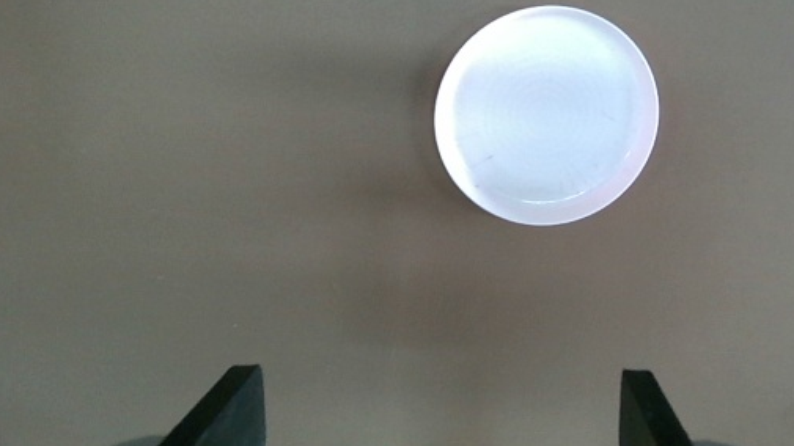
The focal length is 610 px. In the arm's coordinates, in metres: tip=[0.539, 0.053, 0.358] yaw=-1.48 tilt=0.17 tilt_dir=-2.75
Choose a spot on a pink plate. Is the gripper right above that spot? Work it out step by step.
Pink plate: pixel (547, 116)
Spot straight below the gripper: (448, 118)
Offset right in the picture: about 0.083 m
Offset up in the picture: about -0.003 m
Picture right, in the arm's axes = (cos(yaw), sin(yaw)) = (cos(-1.48), sin(-1.48)) = (0.091, -0.996)
Picture up, in the arm's axes = (-sin(yaw), cos(yaw)) = (0.996, 0.091)
Move = offset right * picture right + offset up * picture up = 0.083 * (0.091, -0.996) + (-0.003) * (0.996, 0.091) = (0.005, -0.083) m
Target = tip + move = (0.539, 0.053) + (0.005, -0.083) = (0.544, -0.030) m
Distance to move = sqrt(0.005^2 + (-0.083)^2) = 0.083 m
Lined up (within 0.02 m)? 0.083 >= 0.02, so no
